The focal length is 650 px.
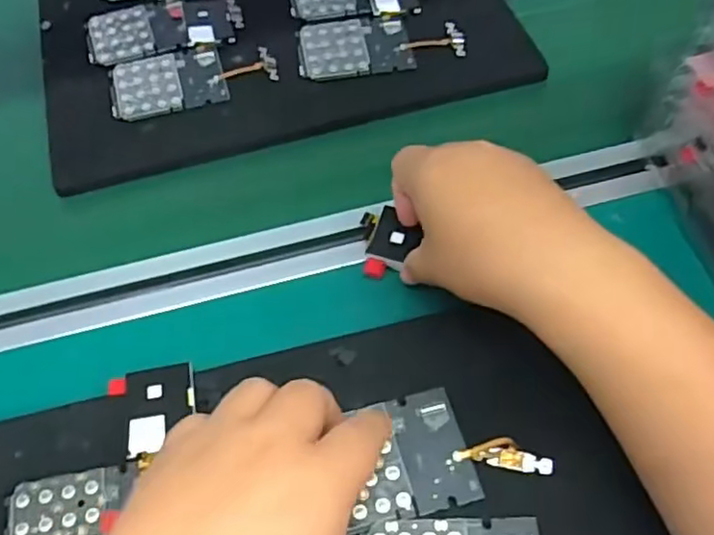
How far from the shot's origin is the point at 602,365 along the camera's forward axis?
25.3 centimetres

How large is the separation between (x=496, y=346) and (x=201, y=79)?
280mm

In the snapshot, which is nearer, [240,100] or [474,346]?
[474,346]

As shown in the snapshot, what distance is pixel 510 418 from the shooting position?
32.3 cm

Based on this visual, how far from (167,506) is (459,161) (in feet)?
0.633

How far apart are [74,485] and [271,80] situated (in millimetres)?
298

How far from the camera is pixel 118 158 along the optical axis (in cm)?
42.6

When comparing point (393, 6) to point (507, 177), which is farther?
point (393, 6)

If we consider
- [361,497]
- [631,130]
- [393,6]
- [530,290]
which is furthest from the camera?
[393,6]

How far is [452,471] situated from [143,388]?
162 mm

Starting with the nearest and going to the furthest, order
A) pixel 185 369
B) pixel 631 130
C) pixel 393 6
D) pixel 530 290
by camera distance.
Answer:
pixel 530 290, pixel 185 369, pixel 631 130, pixel 393 6

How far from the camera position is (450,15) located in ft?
1.628

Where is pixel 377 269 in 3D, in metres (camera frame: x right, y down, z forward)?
(0.011, 0.002, 0.378)

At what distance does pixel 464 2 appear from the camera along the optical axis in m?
0.507

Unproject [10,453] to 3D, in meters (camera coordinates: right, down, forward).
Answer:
(-0.176, 0.094, 0.313)

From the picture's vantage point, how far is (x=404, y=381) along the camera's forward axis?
1.111 feet

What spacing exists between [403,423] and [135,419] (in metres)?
0.135

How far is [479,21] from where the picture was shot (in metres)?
0.493

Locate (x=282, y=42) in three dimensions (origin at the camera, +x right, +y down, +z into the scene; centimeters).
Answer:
(-5.6, -16.6, 48.1)

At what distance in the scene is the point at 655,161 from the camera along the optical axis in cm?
42.2

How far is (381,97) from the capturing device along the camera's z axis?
0.459m

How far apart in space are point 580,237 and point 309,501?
0.488 feet

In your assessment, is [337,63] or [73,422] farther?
[337,63]
